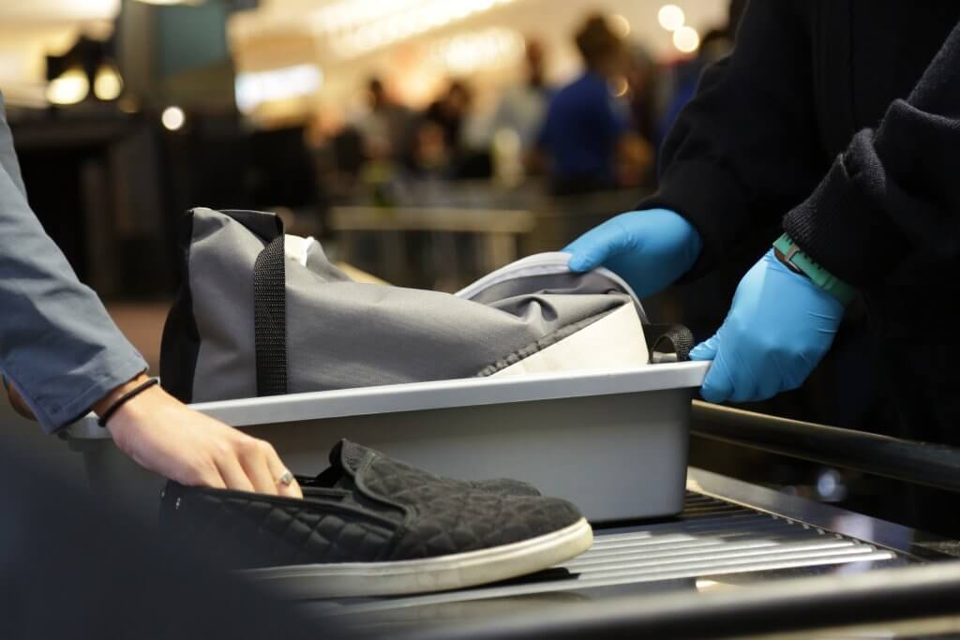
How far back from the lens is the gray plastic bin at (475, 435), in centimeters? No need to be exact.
138 centimeters
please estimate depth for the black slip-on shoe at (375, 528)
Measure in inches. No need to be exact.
47 inches
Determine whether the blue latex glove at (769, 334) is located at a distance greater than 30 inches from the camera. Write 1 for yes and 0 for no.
1
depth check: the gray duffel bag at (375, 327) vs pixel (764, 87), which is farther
pixel (764, 87)
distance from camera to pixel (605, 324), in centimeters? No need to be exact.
144 centimeters
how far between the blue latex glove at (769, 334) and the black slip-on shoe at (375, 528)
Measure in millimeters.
417 millimeters
